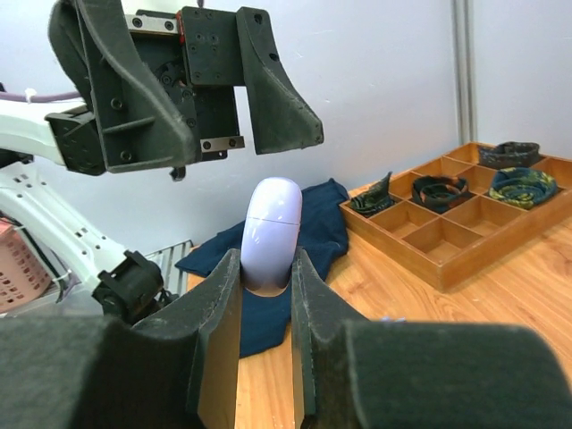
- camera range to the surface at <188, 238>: 32.9 inches
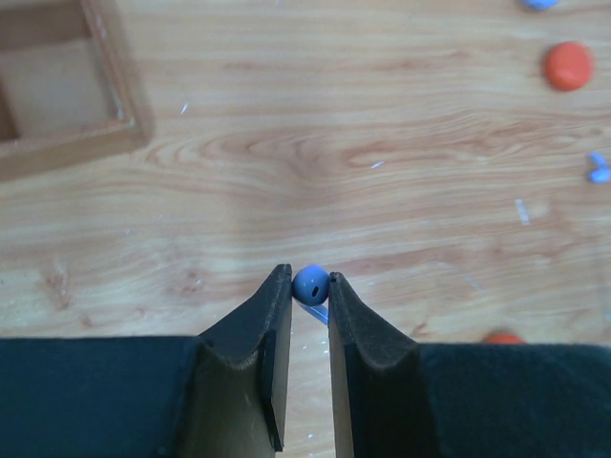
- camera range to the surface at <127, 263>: 10.7 inches
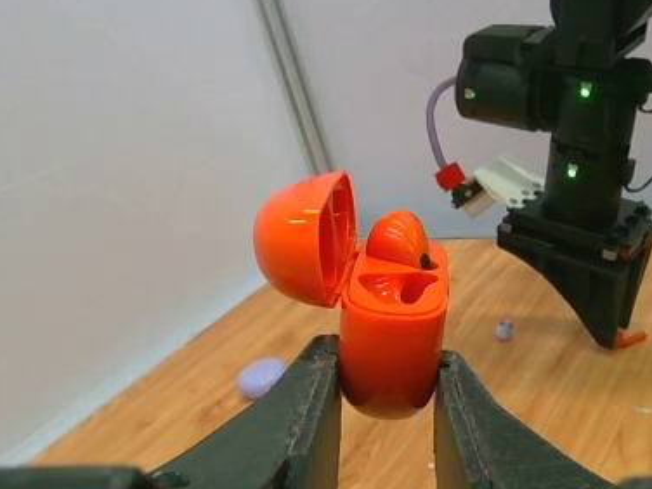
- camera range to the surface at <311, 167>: 40.7 inches
